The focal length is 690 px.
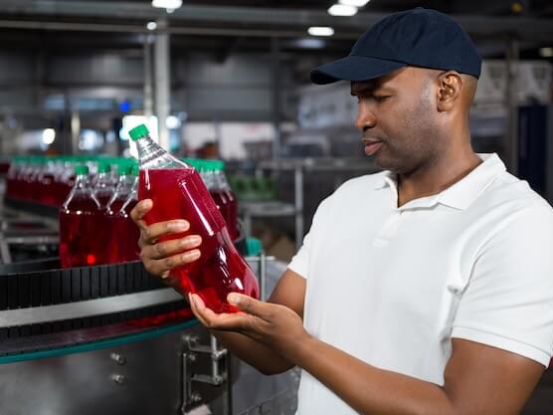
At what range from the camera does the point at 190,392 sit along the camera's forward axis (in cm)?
155

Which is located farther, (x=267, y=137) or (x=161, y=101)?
(x=267, y=137)

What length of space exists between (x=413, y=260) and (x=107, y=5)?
3.24 meters

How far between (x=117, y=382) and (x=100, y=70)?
15.1 m

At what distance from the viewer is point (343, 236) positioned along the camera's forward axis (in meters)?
1.13

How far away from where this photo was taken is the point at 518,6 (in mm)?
6158

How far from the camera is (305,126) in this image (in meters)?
10.6

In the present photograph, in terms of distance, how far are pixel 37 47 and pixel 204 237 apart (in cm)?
1500

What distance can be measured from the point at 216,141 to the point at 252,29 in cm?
666

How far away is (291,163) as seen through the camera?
5.93m

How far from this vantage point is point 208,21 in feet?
13.2

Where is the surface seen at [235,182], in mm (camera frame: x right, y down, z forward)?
(-368, -222, 6190)

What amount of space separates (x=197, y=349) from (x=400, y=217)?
65 cm

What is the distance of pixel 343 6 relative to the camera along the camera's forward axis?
4.16 metres

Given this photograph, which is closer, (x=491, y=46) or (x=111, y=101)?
(x=491, y=46)

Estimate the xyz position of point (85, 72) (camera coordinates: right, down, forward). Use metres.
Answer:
(-4.30, -3.04, 15.55)

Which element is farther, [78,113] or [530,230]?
[78,113]

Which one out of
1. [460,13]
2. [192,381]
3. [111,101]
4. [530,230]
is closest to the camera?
[530,230]

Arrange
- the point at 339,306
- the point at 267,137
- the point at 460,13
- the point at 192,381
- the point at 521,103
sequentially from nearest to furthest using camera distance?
the point at 339,306 < the point at 192,381 < the point at 521,103 < the point at 460,13 < the point at 267,137

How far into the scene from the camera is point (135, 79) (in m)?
15.6

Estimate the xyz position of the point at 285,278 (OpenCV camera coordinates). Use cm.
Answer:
(2, 13, 126)

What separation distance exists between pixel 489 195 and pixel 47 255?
1.80 m

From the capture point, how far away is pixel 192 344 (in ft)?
5.13
